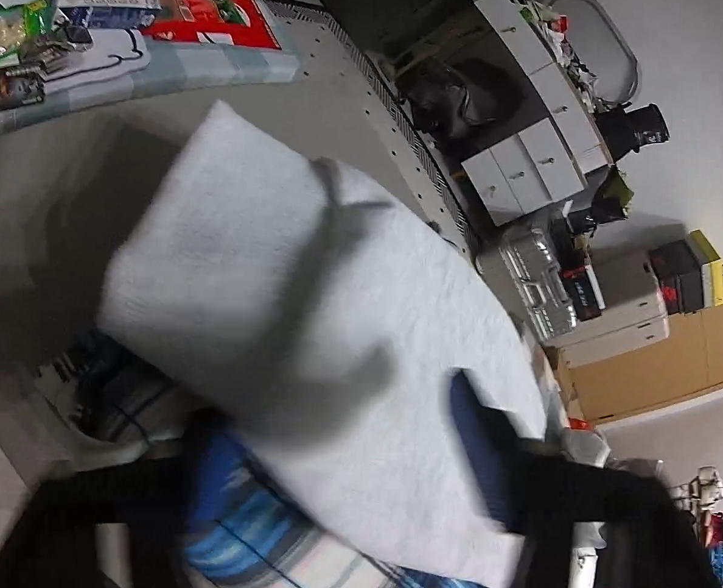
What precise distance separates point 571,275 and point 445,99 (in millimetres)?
909

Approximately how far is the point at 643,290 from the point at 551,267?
538 millimetres

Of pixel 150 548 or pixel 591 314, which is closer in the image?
pixel 150 548

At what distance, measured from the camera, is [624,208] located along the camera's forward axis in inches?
54.45

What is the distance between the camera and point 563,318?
52.57 inches

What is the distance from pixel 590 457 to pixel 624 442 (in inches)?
86.97

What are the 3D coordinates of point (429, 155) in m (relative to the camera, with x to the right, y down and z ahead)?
(0.303, -0.605, 1.542)

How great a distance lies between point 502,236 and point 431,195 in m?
0.341

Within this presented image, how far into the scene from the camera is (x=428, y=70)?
4.799 feet

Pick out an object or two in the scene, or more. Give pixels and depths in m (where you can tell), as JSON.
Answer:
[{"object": "grey table", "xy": [15, 244]}, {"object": "low table", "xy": [208, 66], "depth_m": 0.338}]

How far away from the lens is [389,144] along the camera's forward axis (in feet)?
4.256

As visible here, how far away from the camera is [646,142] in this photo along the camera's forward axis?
1.095 metres

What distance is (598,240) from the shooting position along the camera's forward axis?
1.716 metres

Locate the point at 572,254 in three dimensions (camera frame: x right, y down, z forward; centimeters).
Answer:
(83.7, -15.1, 130.9)

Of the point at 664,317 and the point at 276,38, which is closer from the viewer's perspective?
the point at 276,38

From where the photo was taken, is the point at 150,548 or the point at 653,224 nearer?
the point at 150,548

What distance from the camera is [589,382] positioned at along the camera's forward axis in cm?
209.8

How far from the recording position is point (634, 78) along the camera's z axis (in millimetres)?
1188
